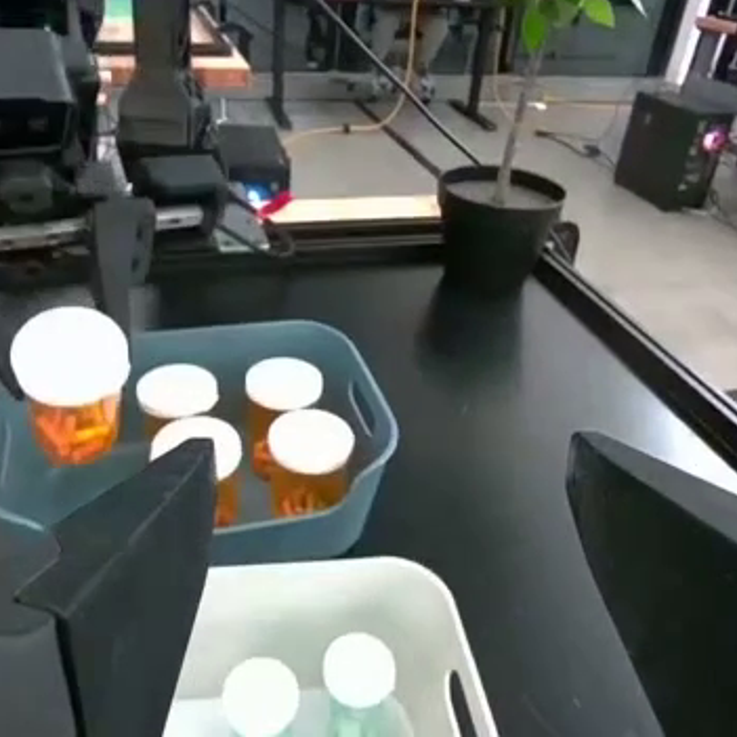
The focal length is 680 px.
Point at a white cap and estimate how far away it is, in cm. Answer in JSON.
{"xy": [68, 347], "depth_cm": 27.4}
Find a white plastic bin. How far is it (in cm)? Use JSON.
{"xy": [278, 609], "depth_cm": 28.2}
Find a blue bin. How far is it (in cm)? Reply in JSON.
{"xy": [32, 492], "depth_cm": 38.5}
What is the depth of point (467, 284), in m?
0.656
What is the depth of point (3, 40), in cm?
26.6
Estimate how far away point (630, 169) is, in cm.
341.1
